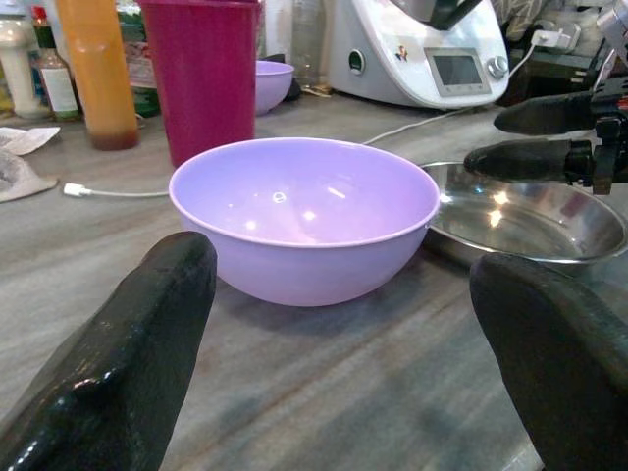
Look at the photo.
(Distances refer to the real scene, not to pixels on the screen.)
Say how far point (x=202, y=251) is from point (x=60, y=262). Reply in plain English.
Just about 20.7 centimeters.
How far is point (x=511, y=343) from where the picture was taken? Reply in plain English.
About 8.3 centimeters from the camera.
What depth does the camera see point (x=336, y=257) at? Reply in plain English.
I'd say 16.5 centimeters.
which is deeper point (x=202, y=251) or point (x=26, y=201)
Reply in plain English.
Farther: point (x=26, y=201)
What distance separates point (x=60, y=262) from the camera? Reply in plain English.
Somewhere near 24.6 centimeters.
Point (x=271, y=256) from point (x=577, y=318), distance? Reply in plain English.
The distance is about 11.7 centimeters.
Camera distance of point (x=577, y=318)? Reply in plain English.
About 6.7 centimeters.
